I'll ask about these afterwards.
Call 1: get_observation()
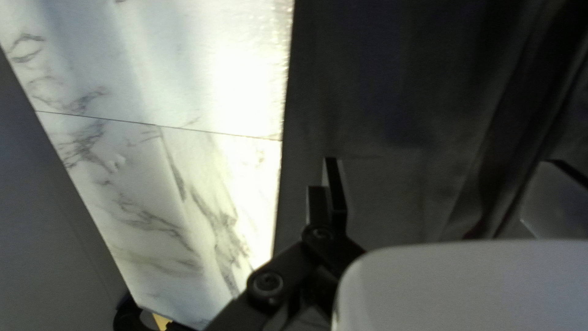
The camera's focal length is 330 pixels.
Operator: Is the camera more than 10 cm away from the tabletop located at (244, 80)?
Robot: Yep.
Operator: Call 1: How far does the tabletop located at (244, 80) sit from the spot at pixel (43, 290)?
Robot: 37.4 cm.
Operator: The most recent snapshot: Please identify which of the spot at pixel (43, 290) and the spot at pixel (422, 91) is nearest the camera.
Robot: The spot at pixel (422, 91).
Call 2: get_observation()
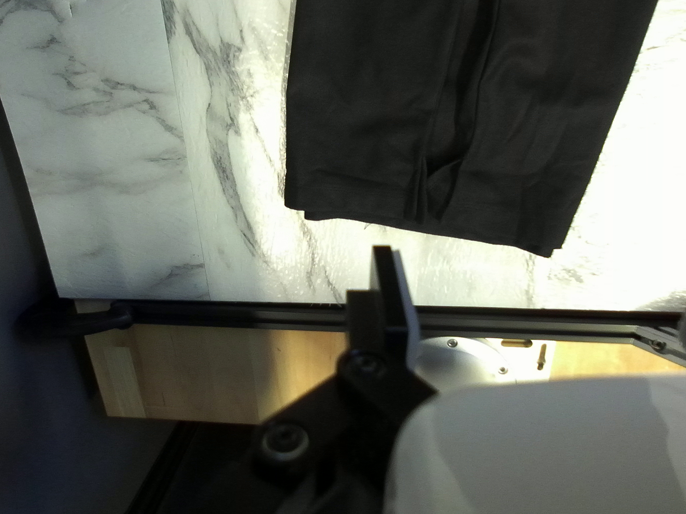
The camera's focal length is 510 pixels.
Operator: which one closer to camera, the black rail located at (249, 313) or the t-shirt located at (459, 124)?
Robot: The t-shirt.
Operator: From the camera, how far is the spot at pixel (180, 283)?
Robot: 49.5 cm.
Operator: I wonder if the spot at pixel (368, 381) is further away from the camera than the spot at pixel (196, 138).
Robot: Nope.
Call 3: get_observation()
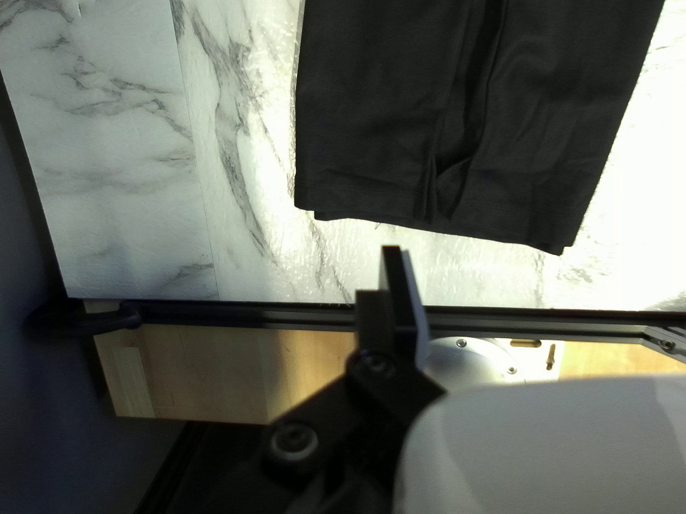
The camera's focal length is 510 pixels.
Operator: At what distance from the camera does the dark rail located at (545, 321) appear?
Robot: 46.0 cm.
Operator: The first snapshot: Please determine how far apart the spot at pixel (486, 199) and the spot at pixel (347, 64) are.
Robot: 10.8 cm.
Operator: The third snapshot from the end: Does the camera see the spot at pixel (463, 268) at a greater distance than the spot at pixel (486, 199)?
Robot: Nope.
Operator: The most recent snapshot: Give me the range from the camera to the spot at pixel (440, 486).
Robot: 6.9 cm.
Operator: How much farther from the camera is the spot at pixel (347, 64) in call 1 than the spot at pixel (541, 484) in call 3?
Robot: 11.4 cm.
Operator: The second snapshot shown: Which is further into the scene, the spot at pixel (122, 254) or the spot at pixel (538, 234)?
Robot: The spot at pixel (122, 254).
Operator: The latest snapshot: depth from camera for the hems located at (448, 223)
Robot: 43.2 cm.
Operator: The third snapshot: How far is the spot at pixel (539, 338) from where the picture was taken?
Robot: 46.5 cm.
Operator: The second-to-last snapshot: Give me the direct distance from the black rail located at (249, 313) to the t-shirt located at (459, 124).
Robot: 25.1 cm.
